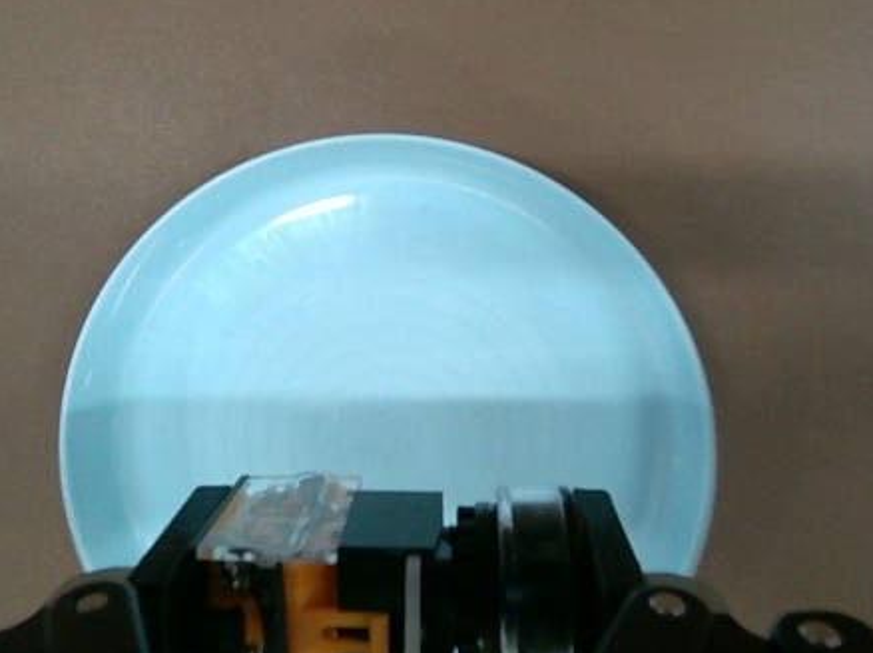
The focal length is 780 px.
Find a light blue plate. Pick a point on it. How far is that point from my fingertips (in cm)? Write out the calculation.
Where the fingertips would meet: at (400, 547), depth ~ 16.4 cm
Light blue plate: at (395, 311), depth ~ 22.7 cm
Forward = object depth - fingertip depth = 22.7 - 16.4 = 6.3 cm
Right of the fingertips ~ -0.5 cm
Down from the fingertips ~ -4.6 cm
Straight-line distance = sqrt(forward**2 + right**2 + down**2) = sqrt(6.3**2 + (-0.5)**2 + (-4.6)**2) = 7.8 cm
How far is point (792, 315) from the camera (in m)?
0.232
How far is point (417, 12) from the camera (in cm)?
22.4
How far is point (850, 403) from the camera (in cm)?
23.4
